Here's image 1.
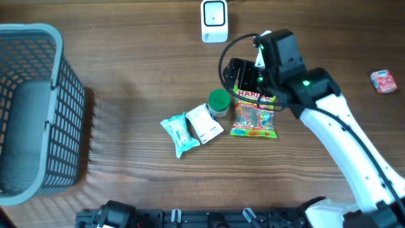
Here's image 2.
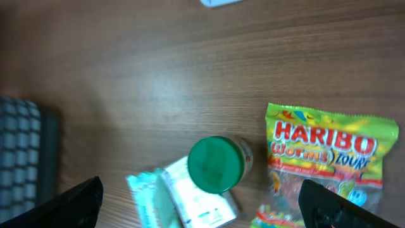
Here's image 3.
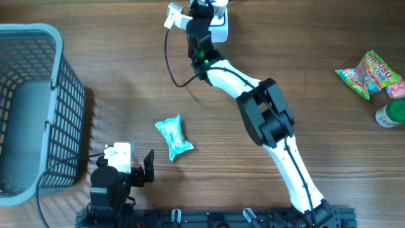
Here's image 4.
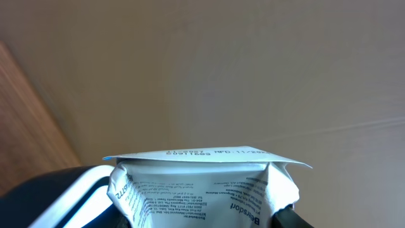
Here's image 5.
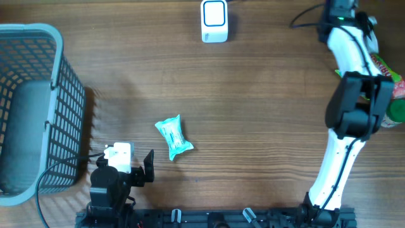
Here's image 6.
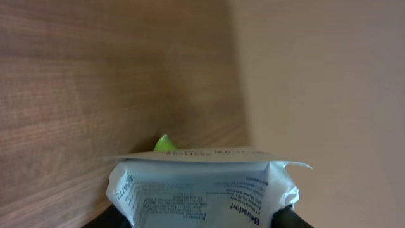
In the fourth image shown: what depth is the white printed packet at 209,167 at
7 cm
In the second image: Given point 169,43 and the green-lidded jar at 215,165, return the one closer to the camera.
the green-lidded jar at 215,165
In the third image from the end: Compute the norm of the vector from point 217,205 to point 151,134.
17 cm
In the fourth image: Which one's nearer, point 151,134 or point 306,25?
point 306,25
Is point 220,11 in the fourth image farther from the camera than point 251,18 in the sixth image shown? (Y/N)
N
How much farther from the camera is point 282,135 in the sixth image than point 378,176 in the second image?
18 cm
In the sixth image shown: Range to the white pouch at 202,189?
8 cm
